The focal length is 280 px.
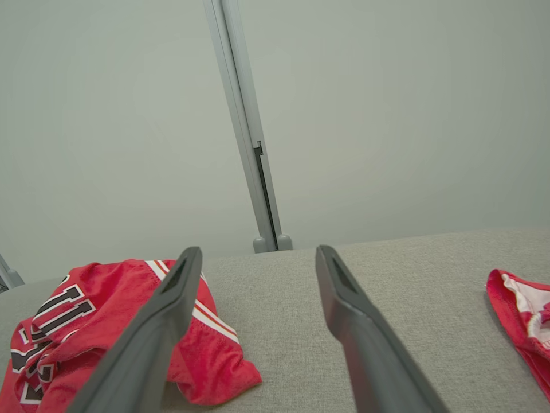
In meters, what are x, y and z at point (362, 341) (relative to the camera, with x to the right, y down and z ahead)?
(0.022, 0.034, 0.070)

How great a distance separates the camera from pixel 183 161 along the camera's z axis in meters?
0.738

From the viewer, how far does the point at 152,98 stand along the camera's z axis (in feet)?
2.268

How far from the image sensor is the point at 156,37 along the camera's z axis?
646mm

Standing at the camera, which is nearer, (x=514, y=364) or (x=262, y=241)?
(x=514, y=364)

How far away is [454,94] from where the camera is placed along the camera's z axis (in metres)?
0.628

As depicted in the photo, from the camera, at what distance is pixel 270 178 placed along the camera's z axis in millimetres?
731

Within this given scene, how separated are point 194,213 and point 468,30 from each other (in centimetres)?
73.3

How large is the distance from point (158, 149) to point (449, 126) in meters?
0.691

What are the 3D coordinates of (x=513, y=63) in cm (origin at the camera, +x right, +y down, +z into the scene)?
(47.5, -28.4, 59.8)

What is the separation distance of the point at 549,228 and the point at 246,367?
1.473ft

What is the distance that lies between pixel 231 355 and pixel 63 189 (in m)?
0.846

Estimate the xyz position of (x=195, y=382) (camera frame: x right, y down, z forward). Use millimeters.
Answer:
(-59, 130, 194)

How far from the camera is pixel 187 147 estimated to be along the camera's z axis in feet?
2.378

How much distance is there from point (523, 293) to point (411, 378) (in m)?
0.272

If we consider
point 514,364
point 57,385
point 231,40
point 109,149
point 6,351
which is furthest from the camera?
point 109,149

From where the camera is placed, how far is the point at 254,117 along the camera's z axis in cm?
68.5

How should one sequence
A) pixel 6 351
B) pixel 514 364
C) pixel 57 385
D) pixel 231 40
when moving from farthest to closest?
pixel 231 40 > pixel 6 351 > pixel 514 364 > pixel 57 385

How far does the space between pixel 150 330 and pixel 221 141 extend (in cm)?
68.4

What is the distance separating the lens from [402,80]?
24.77 inches

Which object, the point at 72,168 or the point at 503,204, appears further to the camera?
the point at 72,168

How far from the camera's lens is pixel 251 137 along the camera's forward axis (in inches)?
27.95

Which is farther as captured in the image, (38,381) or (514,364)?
(514,364)
